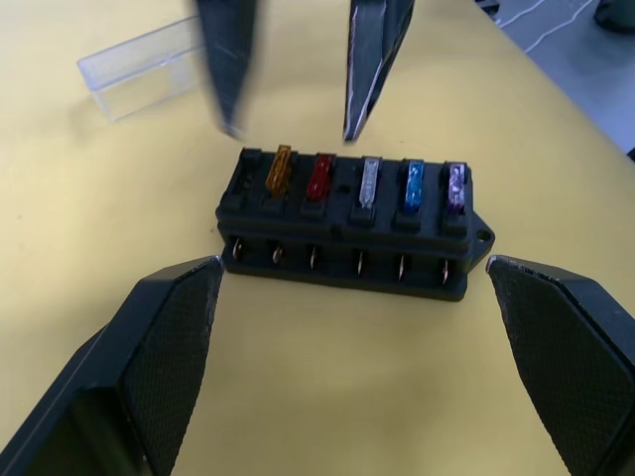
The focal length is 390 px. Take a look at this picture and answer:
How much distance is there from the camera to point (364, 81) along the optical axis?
0.10m

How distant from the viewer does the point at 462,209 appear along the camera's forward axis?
134 millimetres

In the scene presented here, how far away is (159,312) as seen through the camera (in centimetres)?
6.7

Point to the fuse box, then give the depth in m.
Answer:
(352,230), 0.137 m

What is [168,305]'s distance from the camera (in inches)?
2.73

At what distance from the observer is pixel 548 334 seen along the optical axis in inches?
3.00

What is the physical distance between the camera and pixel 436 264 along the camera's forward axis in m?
0.14

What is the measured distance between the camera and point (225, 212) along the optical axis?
0.15 meters

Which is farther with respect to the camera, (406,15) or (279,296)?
(279,296)

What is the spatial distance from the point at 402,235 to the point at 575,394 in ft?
0.24

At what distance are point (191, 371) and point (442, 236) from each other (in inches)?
3.55

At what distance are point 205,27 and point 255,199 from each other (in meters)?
0.06

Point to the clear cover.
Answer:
(149, 73)

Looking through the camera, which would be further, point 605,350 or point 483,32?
point 483,32

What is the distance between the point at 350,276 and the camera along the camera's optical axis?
150 mm

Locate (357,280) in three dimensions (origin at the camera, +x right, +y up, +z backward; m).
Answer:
(0.015, -0.016, -0.150)

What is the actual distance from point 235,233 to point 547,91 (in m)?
0.19

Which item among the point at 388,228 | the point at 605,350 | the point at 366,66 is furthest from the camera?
the point at 388,228

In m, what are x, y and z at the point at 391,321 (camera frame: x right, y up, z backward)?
(0.028, -0.032, -0.148)
